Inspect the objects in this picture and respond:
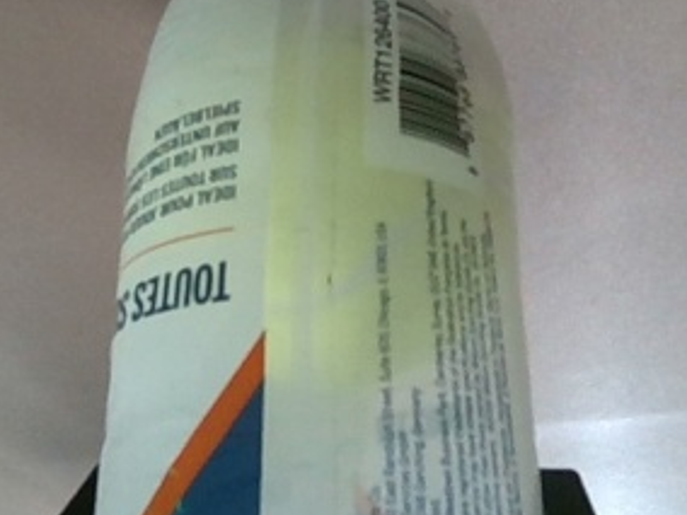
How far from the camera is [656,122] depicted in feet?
0.837

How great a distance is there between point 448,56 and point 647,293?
0.725ft

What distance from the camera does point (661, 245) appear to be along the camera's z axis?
1.025 ft

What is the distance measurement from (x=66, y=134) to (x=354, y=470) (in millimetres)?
178

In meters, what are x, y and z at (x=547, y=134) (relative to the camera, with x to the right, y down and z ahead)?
(0.058, -0.035, 0.261)

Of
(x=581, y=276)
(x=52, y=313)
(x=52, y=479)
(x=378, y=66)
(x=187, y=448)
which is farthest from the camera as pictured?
(x=52, y=479)

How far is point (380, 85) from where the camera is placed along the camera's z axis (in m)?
0.138

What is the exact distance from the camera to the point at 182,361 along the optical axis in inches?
4.85

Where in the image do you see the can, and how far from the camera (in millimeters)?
(315,349), 119 millimeters

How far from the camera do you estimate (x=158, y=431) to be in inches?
4.77

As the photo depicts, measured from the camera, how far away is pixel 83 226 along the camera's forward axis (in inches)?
11.88

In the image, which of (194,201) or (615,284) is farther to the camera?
(615,284)

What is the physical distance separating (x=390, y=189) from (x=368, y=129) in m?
0.010

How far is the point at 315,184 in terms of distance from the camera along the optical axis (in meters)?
0.129

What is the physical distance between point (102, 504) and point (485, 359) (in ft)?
0.176

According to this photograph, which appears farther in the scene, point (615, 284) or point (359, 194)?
point (615, 284)

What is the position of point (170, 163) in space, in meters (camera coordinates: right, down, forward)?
(-0.025, -0.014, 0.140)

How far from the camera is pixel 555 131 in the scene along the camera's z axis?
0.852 feet
